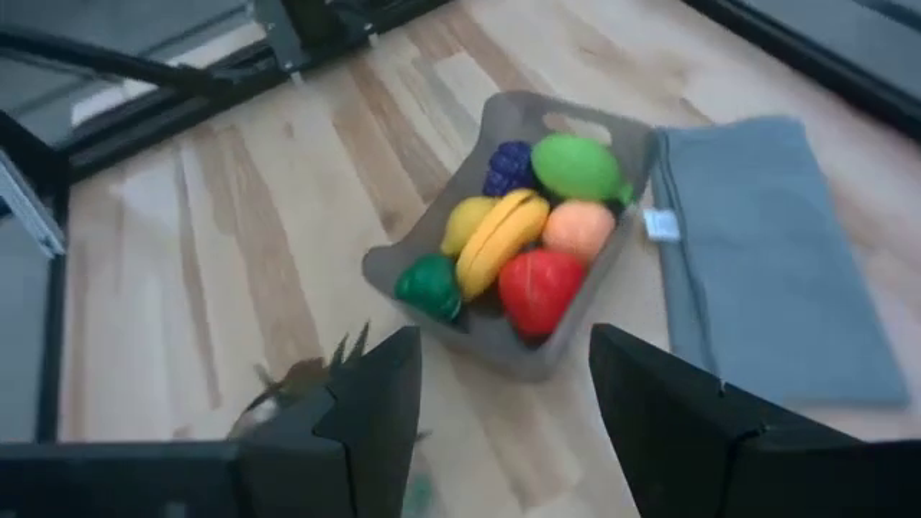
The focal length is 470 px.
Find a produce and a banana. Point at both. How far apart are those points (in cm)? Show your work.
Produce: pixel (541, 275), depth ≈ 31.2 cm
Banana: pixel (510, 228), depth ≈ 33.3 cm
Offset in the image plane ≈ 3.8 cm
Depth offset = 33.3 - 31.2 = 2.1 cm
Distance = √(offset in the image plane² + depth offset²) = √(3.8² + 2.1²) = 4.3 cm
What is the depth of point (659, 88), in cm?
45.1
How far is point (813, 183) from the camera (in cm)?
35.1
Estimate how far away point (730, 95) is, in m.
0.429
